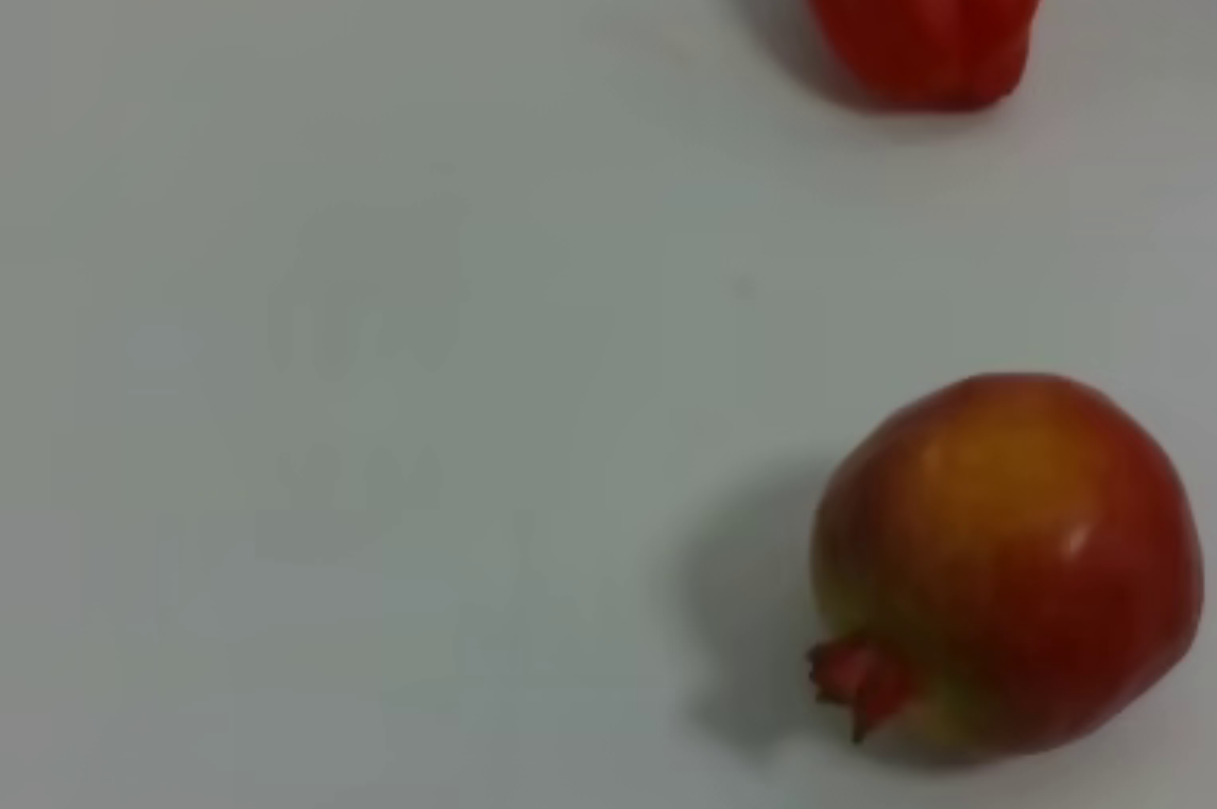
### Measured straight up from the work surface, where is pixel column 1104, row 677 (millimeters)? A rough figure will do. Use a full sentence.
Relative to the work surface, the height of pixel column 1104, row 677 is 42 millimetres.

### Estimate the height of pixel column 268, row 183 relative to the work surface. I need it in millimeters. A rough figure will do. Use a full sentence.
Relative to the work surface, the height of pixel column 268, row 183 is 0 millimetres.

